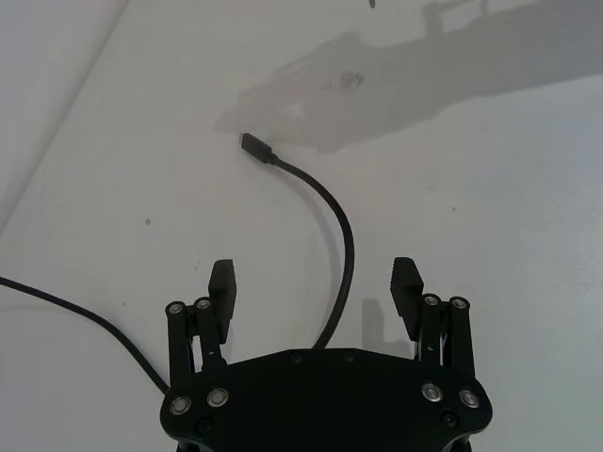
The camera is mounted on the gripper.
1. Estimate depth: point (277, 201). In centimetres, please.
~23.8 centimetres
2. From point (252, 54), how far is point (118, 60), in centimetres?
~14.7 centimetres
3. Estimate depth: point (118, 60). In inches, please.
~14.1 inches
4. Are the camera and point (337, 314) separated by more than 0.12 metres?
Yes
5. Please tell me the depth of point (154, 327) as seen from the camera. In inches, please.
~8.5 inches
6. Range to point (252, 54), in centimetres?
~30.7 centimetres
